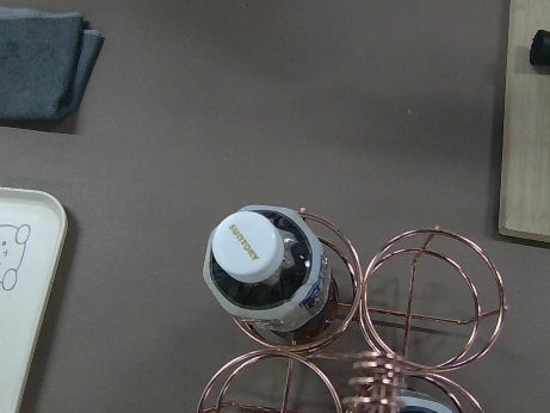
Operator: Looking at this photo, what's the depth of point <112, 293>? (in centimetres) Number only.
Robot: 47.7
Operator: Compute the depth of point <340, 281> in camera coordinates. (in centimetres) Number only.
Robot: 46.8
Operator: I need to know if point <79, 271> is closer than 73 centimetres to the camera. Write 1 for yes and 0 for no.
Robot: 1
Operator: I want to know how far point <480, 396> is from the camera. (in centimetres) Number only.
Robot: 42.6
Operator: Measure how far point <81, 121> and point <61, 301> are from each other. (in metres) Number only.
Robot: 0.174
